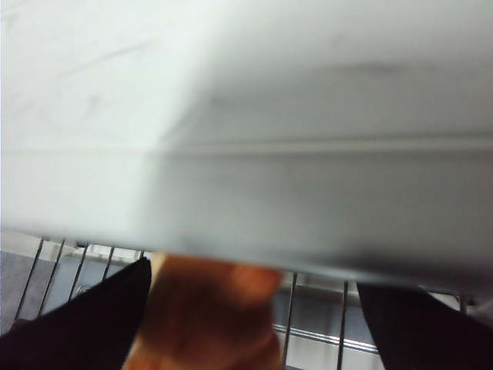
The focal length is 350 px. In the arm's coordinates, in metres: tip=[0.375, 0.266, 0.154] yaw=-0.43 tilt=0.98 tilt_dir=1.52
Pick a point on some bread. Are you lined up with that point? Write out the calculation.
Bread: pixel (209, 316)
Spot straight below the gripper: (255, 267)
Gap right in the image ≈ -0.015 m
Gap up in the image ≈ -0.016 m
Image right, in the arm's axes = (cos(yaw), sin(yaw)) = (cos(-0.43), sin(-0.43)) = (0.909, -0.417)
Image up, in the arm's axes = (-sin(yaw), cos(yaw)) = (0.417, 0.909)
Move = gap right * image right + gap up * image up = -0.015 * (0.909, -0.417) + (-0.016) * (0.417, 0.909) = (-0.020, -0.008) m
Target = tip + move = (0.375, 0.266) + (-0.020, -0.008) = (0.355, 0.258) m
Length of the move = sqrt((-0.020)^2 + (-0.008)^2) = 0.022 m
Lined up (within 0.02 m)? 0.022 >= 0.02, so no
